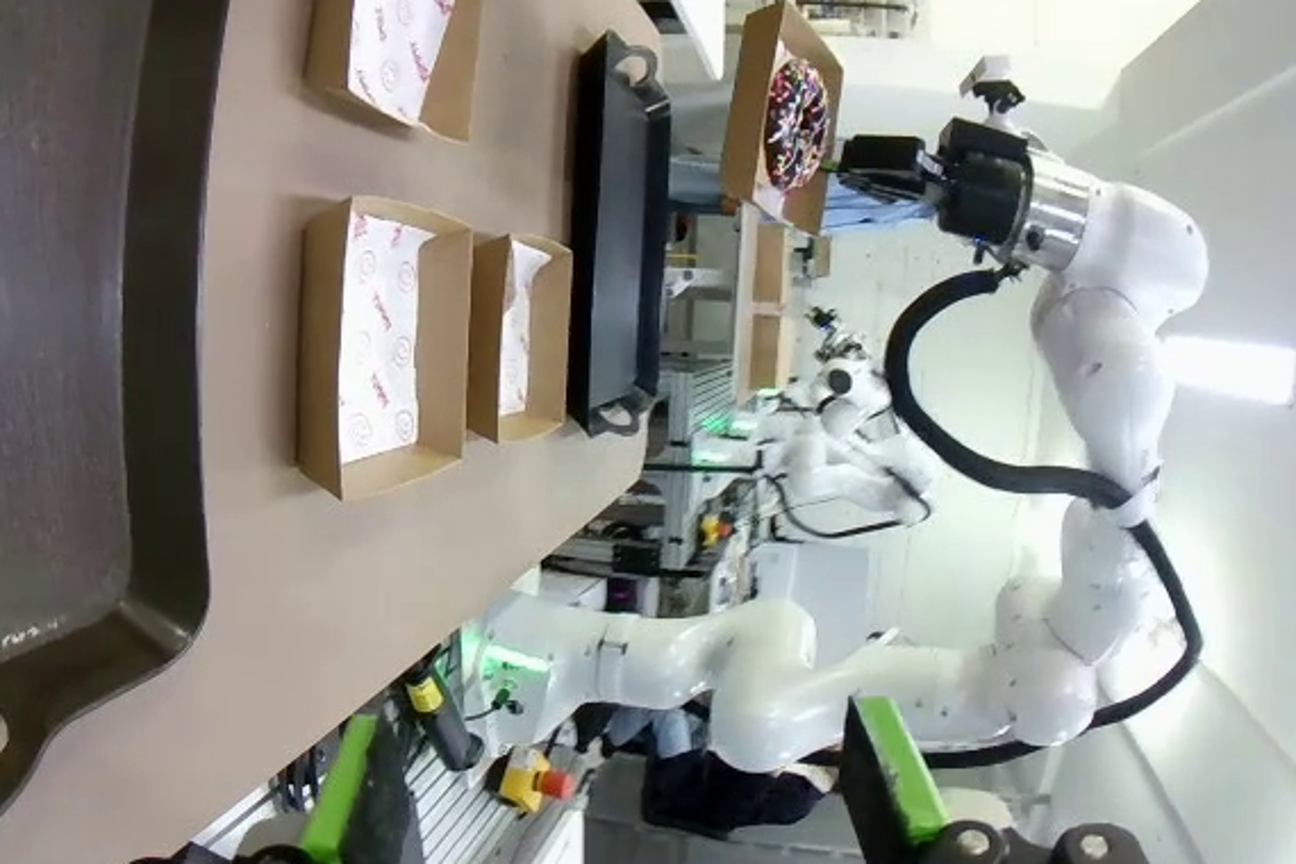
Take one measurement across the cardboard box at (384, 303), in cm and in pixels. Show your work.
Actual span: about 15.5 cm
Edge pixels: (377, 491), (389, 200)
Apparent span = sqrt((389 - 377)^2 + (491 - 200)^2) = 291 px
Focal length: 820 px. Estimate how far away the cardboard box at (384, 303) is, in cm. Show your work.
Depth = focal length * actual span / apparent span = 820 * 15.5 / 291 = 43.7 cm
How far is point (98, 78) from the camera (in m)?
0.220
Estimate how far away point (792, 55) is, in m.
0.493
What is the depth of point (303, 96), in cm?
34.1
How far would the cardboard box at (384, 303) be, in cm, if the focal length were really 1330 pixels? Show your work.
Depth = focal length * actual span / apparent span = 1330 * 15.5 / 291 = 70.8 cm
